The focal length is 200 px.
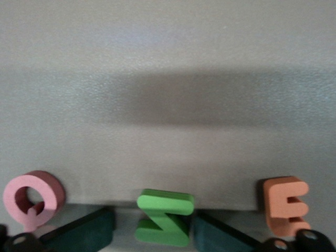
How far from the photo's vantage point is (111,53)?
0.108m

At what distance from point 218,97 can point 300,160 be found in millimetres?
57

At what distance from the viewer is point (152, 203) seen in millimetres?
113

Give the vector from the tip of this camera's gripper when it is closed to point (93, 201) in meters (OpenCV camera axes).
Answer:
(-0.036, -0.018, -0.041)

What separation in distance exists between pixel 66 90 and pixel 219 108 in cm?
8.5

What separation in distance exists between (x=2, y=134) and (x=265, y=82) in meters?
0.152

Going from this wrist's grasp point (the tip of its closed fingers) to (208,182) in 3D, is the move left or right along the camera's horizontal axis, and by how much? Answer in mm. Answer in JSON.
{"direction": "right", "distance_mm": 33}

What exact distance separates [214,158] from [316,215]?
0.068 metres

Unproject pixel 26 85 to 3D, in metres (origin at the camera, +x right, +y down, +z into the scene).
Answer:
(-0.081, -0.024, 0.114)

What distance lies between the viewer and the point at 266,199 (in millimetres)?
109

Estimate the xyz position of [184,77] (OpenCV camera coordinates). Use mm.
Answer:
(8, -27, 107)

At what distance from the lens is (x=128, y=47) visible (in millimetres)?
107

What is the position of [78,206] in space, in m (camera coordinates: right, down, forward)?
(-0.056, 0.048, 0.124)

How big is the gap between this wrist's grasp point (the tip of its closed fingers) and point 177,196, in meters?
0.058

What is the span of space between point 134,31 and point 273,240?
0.407 feet

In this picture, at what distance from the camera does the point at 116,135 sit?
0.115m

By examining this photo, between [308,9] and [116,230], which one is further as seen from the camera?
[116,230]

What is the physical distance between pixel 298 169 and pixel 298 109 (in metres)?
0.033

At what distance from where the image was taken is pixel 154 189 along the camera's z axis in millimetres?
119

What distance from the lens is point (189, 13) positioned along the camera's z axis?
0.102 m

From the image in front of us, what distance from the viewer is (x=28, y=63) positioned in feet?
0.366

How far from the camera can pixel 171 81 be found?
108 mm
